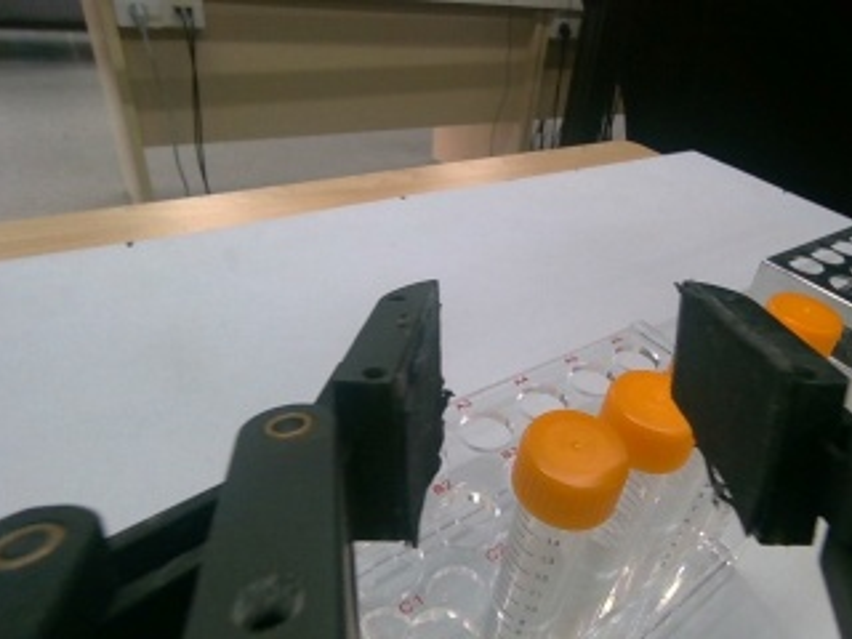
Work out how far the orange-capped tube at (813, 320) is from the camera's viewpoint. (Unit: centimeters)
15.8 cm
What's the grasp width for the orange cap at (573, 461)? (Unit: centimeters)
2.0 cm
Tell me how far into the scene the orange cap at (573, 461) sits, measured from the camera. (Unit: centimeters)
10.4 cm
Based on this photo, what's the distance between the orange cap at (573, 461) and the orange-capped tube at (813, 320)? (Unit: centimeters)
9.4 cm
